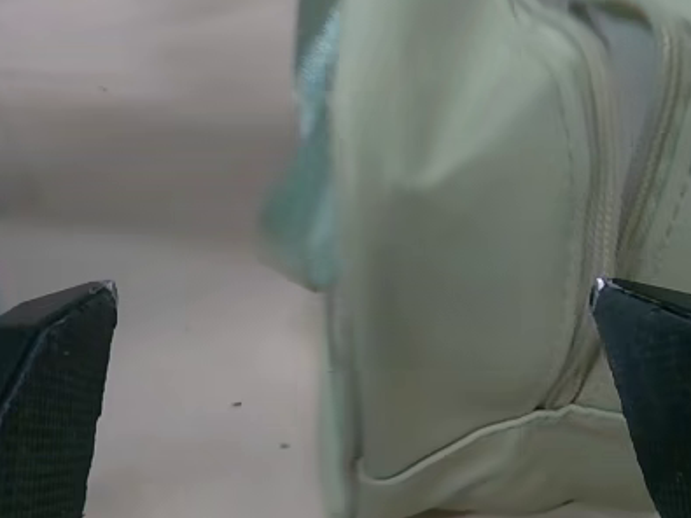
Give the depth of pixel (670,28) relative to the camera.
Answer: 4.4 inches
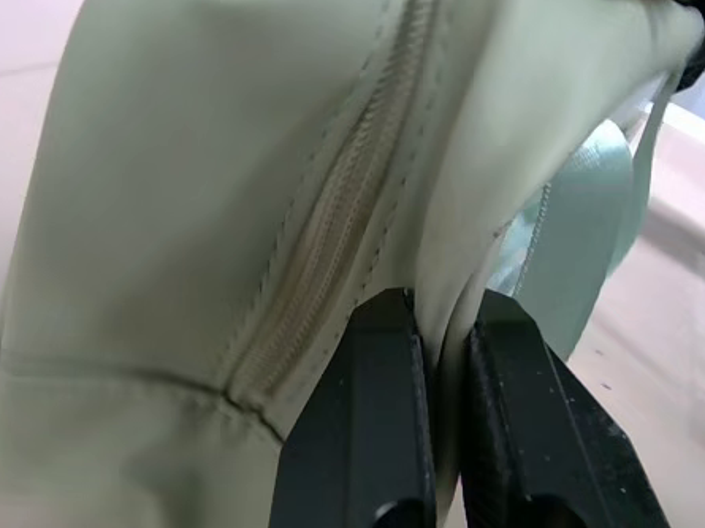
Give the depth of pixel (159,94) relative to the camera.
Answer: 3.8 inches
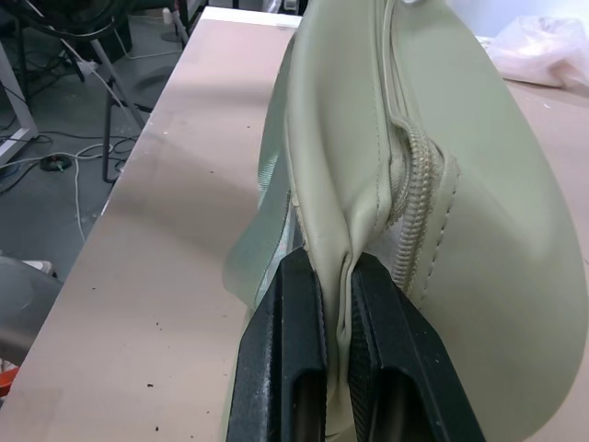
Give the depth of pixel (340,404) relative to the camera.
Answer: 2.9 inches
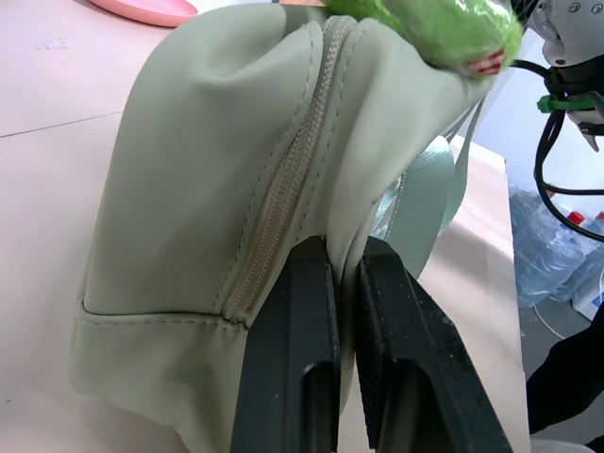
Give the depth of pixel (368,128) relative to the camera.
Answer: 3.3 inches
